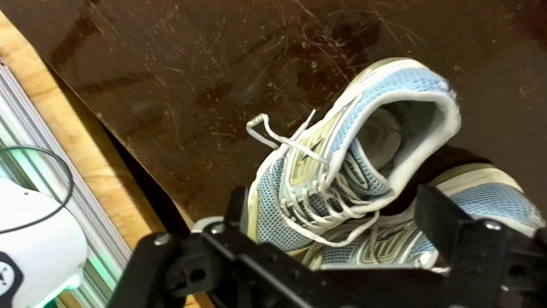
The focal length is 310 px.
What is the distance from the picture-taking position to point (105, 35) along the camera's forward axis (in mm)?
348

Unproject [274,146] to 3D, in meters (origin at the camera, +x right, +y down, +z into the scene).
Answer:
(-0.001, -0.012, 0.368)

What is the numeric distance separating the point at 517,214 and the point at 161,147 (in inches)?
14.35

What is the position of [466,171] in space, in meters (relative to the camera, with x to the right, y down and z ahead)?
(0.191, 0.015, 0.313)

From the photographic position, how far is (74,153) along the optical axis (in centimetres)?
41.6

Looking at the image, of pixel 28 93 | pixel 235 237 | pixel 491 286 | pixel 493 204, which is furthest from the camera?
pixel 28 93

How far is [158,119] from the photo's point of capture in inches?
14.87

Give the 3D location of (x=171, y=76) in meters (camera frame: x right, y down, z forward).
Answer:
(-0.118, -0.090, 0.355)

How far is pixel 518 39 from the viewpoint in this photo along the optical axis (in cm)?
29.3

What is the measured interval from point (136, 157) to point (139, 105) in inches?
2.80

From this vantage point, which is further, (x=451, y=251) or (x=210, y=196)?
(x=210, y=196)

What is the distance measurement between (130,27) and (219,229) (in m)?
0.314

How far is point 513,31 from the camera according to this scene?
0.954 ft

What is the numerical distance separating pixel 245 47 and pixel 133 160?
0.715ft

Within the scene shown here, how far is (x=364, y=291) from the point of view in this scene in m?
0.074

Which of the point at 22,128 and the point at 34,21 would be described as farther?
the point at 22,128

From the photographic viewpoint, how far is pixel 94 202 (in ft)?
1.440

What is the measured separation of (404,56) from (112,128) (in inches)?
13.65

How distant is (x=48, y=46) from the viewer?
36.2 centimetres

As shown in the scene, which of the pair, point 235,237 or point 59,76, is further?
point 59,76

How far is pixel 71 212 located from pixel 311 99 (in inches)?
14.89

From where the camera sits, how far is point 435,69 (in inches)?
12.32

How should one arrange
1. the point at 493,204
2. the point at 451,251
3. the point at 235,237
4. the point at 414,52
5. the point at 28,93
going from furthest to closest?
1. the point at 28,93
2. the point at 414,52
3. the point at 493,204
4. the point at 451,251
5. the point at 235,237
